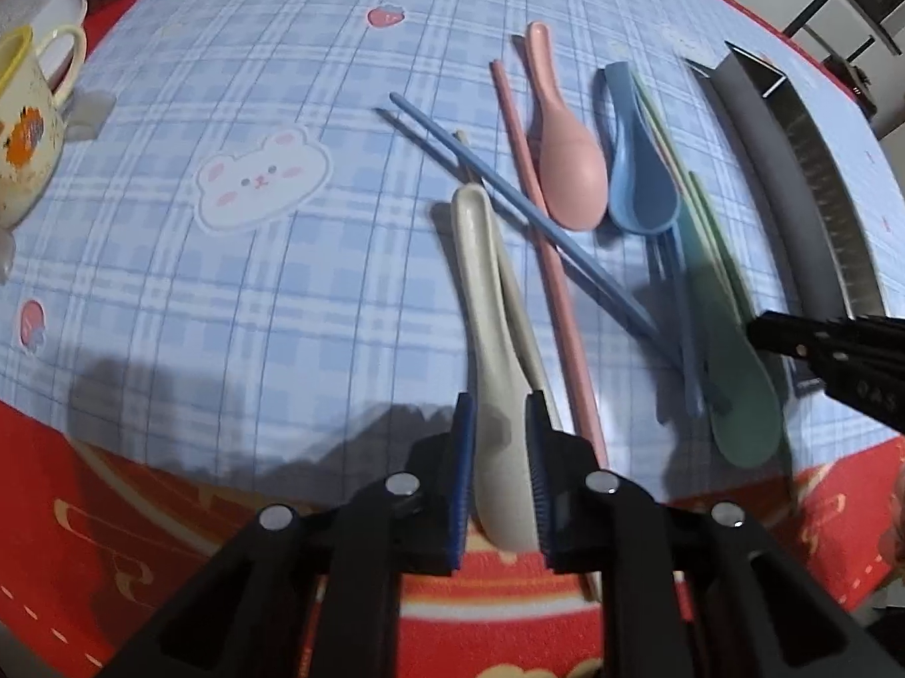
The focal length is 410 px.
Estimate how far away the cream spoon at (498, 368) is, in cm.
16.4
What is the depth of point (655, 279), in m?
0.198
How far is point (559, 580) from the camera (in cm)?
14.2
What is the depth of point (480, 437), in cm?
14.2
